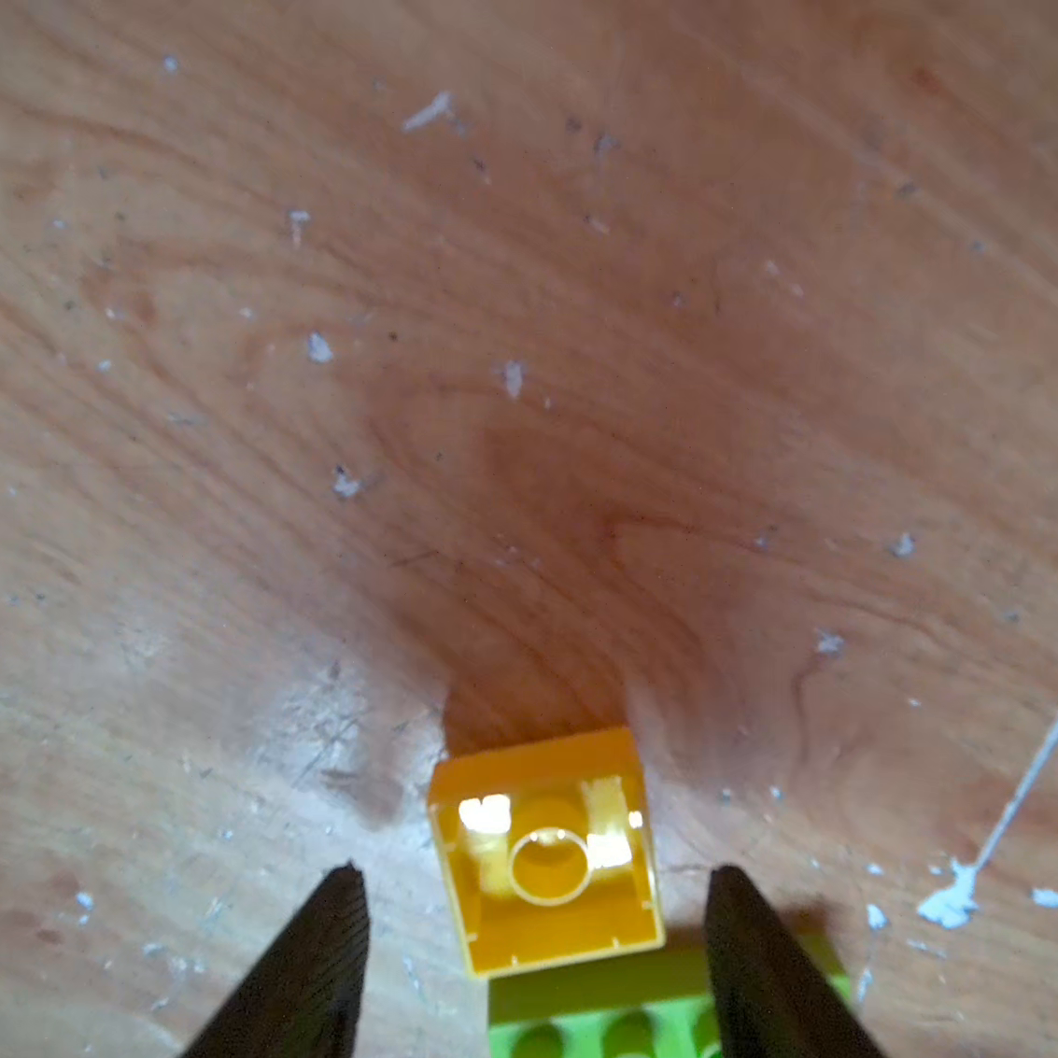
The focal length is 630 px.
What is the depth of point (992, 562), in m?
0.101
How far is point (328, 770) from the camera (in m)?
0.105
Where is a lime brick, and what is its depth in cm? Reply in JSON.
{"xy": [603, 1057], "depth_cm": 10.9}
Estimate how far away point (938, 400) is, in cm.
9.4
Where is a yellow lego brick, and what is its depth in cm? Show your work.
Position in the image: (546, 854)
Endpoints: (524, 742), (573, 962)
Span in pixels = √((573 − 524)² + (962 − 742)²) = 225 px
Real span ≈ 3.3 cm
Distance = focal length × real span ÷ span in pixels = 630 × 3.3 ÷ 225 = 9.2 cm
